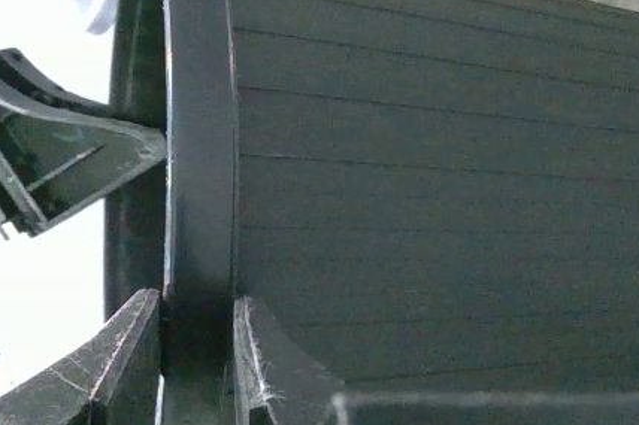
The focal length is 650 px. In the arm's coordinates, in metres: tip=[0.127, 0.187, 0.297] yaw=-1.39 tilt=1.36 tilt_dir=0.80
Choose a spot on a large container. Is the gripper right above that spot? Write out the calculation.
Large container: pixel (509, 178)
Where the gripper would land: (334, 298)
Error right in the image ≈ -0.010 m (measured in the arm's xy plane; from this camera angle, the point appears right of the landing spot)
Error up in the image ≈ 0.034 m
Image right, in the arm's axes = (cos(yaw), sin(yaw)) = (cos(-1.39), sin(-1.39)) = (0.180, -0.984)
Image up, in the arm's axes = (-sin(yaw), cos(yaw)) = (0.984, 0.180)
Move = error right × image right + error up × image up = -0.010 × (0.180, -0.984) + 0.034 × (0.984, 0.180) = (0.032, 0.016) m
New position = tip + move = (0.127, 0.187) + (0.032, 0.016) = (0.159, 0.203) m
Length of the move = √(0.032² + 0.016²) = 0.036 m
Lined up (within 0.02 m)? 0.036 ≥ 0.02, so no
